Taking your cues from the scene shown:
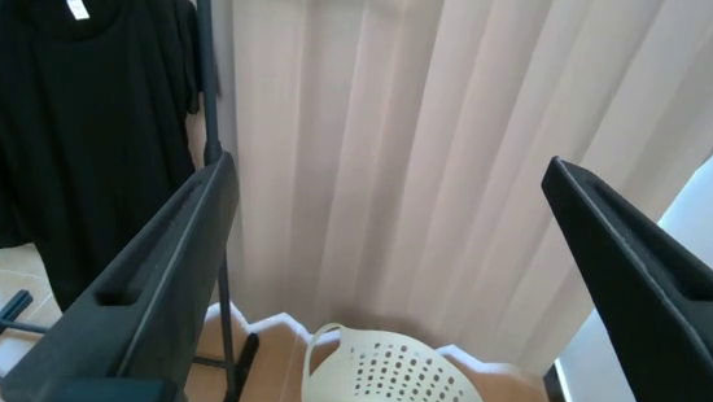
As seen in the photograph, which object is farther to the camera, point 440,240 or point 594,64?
point 440,240

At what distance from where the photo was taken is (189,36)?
2.584 ft

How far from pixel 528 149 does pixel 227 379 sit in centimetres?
97.4

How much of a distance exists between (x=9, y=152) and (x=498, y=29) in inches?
35.11

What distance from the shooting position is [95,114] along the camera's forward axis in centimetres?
77.5

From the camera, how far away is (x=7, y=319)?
4.027 ft

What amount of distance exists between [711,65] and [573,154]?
26.2cm

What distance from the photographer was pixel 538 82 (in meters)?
0.766

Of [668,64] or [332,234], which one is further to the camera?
[332,234]

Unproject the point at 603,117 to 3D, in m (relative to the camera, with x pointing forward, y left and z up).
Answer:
(0.794, -0.481, 0.163)

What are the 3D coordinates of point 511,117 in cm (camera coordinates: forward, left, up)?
(81.4, -30.7, 16.6)

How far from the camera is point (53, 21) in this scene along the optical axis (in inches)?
25.72

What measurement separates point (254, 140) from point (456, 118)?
1.497ft

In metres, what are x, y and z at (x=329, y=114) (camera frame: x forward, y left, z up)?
(0.888, 0.056, 0.185)

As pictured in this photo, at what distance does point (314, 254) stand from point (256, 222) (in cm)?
18.2

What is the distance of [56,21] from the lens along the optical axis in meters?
0.656

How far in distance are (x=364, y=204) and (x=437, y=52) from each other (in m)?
0.405

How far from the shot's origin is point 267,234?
113.4 centimetres

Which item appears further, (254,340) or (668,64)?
(254,340)

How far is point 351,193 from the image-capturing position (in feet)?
3.307

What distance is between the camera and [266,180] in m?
1.030
